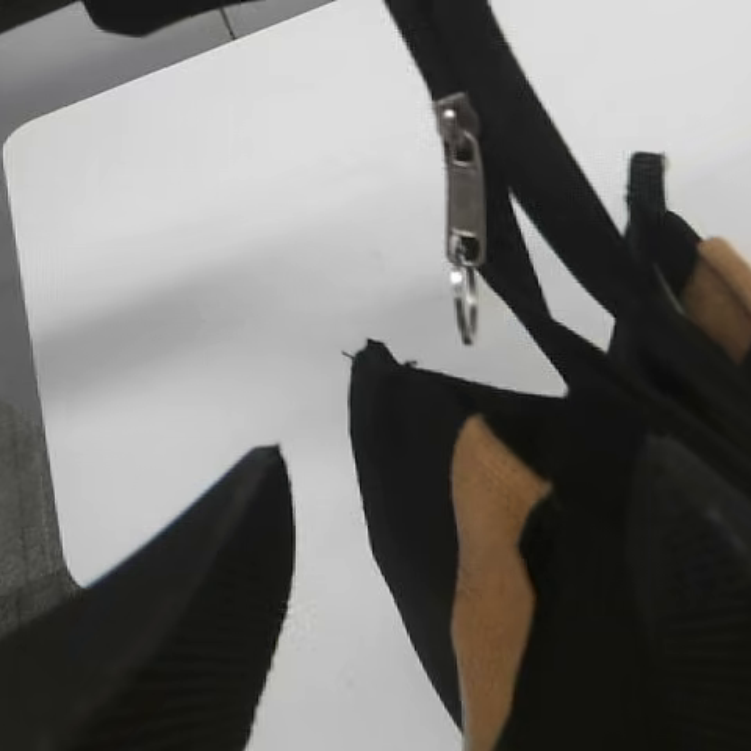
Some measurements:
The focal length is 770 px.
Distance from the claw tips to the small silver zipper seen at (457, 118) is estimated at 74mm.
